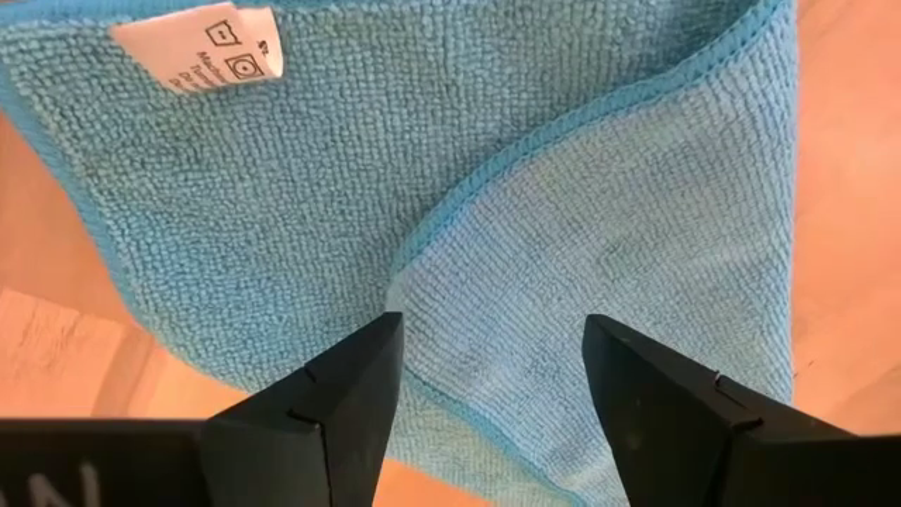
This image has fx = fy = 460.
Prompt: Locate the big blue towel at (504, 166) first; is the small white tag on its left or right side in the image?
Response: Left.

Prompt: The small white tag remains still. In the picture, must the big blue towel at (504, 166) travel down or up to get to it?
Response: Up.

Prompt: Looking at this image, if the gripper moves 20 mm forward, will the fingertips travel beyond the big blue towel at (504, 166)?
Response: Yes.

